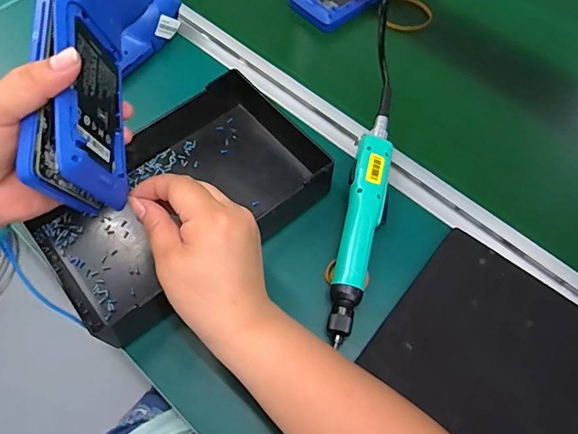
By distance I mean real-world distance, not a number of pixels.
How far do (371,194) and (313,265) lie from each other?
88 millimetres

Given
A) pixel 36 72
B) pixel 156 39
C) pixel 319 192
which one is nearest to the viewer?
pixel 36 72

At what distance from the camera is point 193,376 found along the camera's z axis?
402 mm

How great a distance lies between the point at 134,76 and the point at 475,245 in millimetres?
443

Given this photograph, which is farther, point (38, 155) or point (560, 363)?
point (560, 363)

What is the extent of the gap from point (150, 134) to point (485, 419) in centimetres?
42.2

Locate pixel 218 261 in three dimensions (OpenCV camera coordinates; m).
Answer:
(-0.045, 0.029, 0.296)

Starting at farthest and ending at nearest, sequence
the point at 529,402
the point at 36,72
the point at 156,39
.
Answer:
the point at 156,39 > the point at 529,402 > the point at 36,72

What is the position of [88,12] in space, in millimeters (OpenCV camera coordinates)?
(-140, -143, 325)

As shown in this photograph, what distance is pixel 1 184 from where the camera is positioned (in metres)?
0.29

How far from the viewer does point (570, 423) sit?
0.36m

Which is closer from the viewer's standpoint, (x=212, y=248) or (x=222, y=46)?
(x=212, y=248)

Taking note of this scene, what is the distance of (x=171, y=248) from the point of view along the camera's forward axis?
0.31m

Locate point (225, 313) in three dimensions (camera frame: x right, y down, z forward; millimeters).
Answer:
(-42, 64, 305)

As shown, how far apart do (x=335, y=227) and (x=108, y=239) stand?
224 millimetres

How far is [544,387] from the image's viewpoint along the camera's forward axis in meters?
0.38

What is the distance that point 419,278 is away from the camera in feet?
1.39

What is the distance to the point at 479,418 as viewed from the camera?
362 mm

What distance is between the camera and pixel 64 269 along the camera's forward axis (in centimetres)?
43.9

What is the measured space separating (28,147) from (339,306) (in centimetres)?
26.5

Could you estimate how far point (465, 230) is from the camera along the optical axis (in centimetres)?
44.5

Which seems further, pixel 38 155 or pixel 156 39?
pixel 156 39
